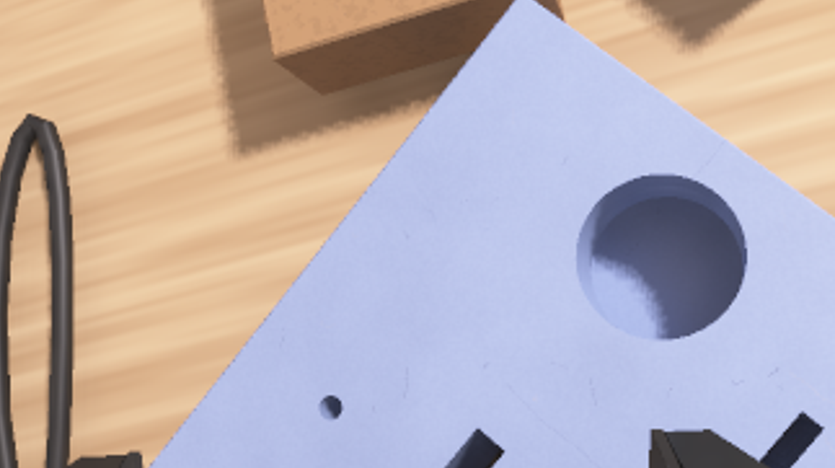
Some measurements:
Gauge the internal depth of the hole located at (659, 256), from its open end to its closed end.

25 mm

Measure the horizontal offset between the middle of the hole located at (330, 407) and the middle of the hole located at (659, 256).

67 mm

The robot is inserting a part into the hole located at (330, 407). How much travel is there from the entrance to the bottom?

7 mm

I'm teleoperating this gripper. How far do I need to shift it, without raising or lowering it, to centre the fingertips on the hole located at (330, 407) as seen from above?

30 mm

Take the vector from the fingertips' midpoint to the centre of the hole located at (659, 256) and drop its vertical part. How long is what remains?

46 mm

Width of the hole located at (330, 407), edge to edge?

5 mm

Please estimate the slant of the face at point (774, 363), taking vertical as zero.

90°

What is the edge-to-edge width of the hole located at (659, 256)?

30 mm

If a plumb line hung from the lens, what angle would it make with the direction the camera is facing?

17°

